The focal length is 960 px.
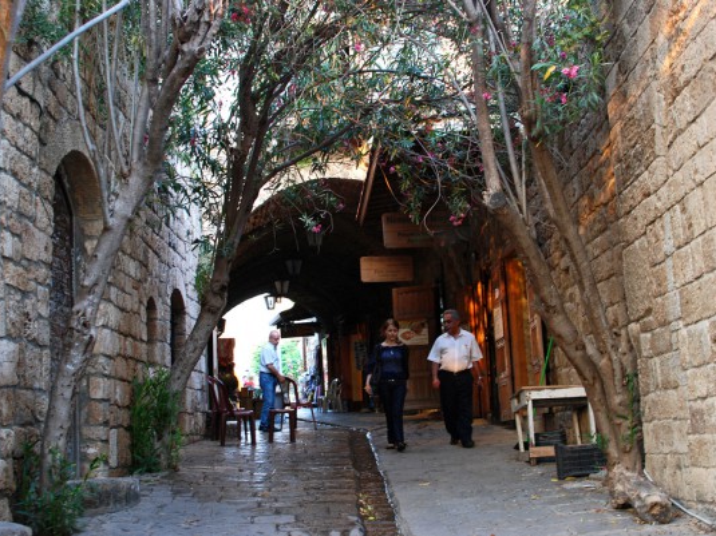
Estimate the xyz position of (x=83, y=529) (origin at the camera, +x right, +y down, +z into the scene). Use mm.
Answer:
(-1609, 1539, 5634)

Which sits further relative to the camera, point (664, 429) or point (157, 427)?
point (157, 427)

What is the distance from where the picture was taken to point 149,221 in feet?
32.9

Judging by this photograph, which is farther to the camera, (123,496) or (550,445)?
(550,445)

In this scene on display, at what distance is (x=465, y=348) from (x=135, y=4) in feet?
14.5

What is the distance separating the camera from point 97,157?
5728 mm

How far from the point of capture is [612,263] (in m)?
6.69

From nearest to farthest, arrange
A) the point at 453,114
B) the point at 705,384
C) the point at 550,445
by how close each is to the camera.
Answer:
1. the point at 705,384
2. the point at 550,445
3. the point at 453,114

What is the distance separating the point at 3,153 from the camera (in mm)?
5614

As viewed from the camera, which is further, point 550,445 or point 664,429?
point 550,445

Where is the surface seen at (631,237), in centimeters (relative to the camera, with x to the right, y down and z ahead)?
(170, -19, 602)

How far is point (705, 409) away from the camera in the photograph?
492 centimetres

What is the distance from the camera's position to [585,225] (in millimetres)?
7391

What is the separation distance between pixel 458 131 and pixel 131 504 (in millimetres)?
4602

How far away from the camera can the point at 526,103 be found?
5.99 meters

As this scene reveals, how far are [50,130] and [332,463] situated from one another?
14.1 ft

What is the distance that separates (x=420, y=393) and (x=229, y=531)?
10301mm

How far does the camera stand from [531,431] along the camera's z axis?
761cm

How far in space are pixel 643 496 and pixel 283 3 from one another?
18.3ft

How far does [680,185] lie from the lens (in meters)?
5.10

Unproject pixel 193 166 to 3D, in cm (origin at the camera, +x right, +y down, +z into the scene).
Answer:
(-231, -142, 1346)

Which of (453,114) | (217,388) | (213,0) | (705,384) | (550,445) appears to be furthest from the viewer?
(217,388)

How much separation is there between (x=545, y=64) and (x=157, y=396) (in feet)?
15.9
